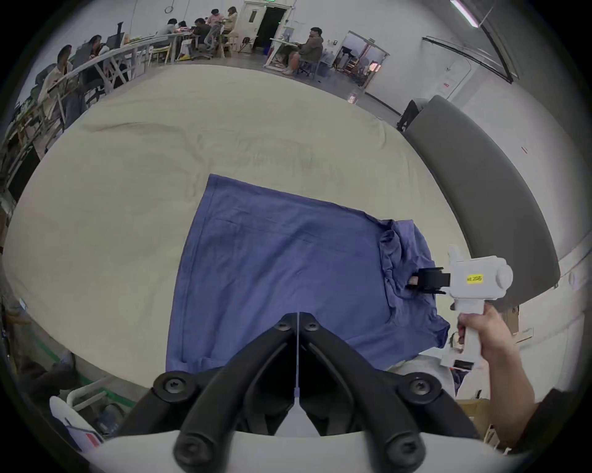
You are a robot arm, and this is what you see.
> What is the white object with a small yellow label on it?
a hand-held gripper
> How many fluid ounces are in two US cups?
16 fluid ounces
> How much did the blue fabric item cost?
I can't tell its price from the photo.
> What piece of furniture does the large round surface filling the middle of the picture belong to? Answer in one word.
Table
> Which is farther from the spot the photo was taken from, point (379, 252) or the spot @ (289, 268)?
point (379, 252)
